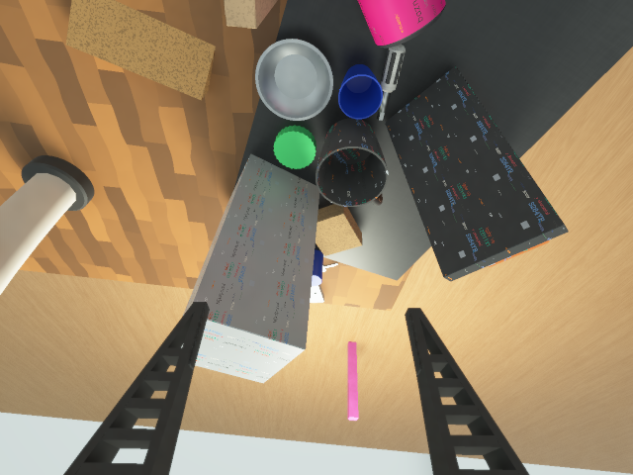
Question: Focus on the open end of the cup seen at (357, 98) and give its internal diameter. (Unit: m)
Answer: 0.043

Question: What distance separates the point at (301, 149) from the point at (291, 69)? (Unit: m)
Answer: 0.095

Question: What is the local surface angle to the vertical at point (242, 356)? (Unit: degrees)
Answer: 90

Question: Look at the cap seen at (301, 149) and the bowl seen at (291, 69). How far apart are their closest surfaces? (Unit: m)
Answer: 0.018

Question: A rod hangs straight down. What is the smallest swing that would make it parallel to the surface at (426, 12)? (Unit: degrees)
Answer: 64

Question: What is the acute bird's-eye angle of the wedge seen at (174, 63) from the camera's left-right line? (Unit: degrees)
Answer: 23

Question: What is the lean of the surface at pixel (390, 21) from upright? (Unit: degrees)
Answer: 64

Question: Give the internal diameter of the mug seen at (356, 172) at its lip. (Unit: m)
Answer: 0.078

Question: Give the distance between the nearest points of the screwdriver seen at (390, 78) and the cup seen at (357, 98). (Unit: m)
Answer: 0.007

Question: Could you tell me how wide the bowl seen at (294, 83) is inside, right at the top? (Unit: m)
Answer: 0.079

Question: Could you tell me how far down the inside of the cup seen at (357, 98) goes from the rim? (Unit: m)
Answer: 0.050

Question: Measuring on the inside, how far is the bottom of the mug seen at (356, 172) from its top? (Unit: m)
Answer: 0.080

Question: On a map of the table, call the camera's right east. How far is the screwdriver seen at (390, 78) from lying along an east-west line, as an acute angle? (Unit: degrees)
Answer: 85

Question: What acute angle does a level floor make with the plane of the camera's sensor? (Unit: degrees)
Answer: 45

